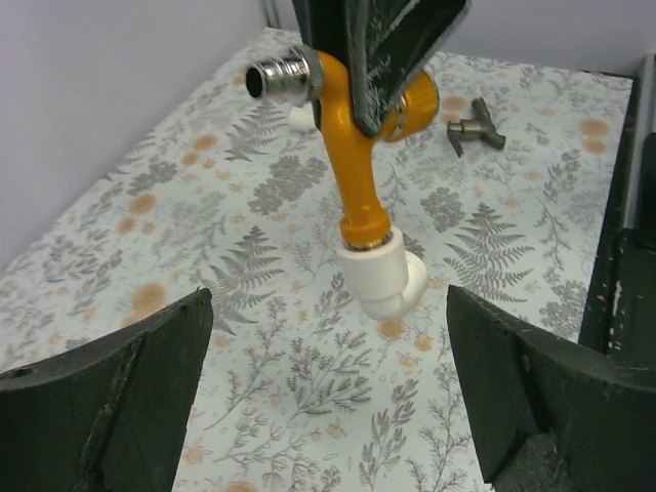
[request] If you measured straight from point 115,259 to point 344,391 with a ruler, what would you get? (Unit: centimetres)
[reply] 36.2
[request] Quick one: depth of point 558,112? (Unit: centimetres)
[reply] 59.8
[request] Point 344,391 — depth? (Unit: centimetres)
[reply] 40.5
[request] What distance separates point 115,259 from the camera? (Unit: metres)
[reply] 0.543
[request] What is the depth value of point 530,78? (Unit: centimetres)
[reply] 65.3
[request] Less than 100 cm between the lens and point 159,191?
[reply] yes
